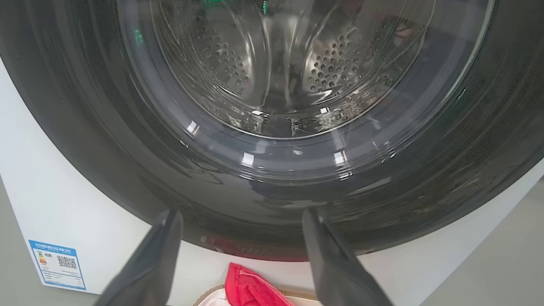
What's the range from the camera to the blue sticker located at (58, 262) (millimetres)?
441 millimetres

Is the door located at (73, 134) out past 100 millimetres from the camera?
Yes

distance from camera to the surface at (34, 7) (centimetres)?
22.5 centimetres

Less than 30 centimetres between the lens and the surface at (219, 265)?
No

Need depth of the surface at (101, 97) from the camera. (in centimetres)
27.4 centimetres

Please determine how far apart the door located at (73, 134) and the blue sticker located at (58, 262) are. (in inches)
11.0 inches

